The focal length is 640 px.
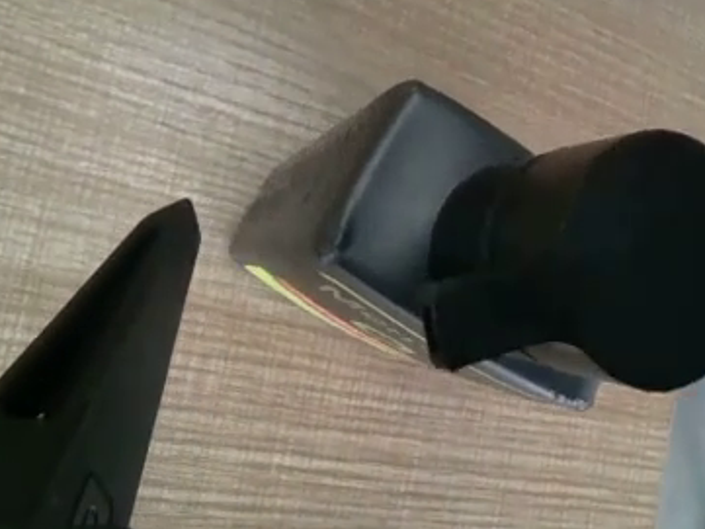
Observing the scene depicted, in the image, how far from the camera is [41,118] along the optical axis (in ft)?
0.565

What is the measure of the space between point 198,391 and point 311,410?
35 mm

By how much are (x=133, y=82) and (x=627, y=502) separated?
0.228m

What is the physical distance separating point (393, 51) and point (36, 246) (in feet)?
0.389

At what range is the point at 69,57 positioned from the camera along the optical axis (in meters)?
0.173

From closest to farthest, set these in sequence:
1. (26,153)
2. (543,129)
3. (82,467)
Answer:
1. (82,467)
2. (26,153)
3. (543,129)

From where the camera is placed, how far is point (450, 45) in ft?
0.681

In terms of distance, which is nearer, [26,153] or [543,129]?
[26,153]

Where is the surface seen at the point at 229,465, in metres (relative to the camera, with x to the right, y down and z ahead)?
(-0.036, 0.059, 0.191)

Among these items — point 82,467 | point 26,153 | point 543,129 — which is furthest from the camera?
point 543,129

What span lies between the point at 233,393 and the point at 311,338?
28 mm

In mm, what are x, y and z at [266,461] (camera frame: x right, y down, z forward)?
(-25, 59, 195)

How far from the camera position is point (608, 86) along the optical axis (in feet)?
0.765

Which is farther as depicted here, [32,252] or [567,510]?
[567,510]

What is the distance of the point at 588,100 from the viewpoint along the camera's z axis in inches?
9.07

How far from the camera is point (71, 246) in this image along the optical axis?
177mm

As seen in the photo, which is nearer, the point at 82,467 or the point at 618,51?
the point at 82,467

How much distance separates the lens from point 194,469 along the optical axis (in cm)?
18.8

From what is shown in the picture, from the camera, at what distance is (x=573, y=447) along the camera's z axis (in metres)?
0.232

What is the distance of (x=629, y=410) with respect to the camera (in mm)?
240

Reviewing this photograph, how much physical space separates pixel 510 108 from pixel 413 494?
0.135 meters

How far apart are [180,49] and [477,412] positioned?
149 mm

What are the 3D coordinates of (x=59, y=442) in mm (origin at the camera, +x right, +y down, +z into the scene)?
(-33, 20, 75)
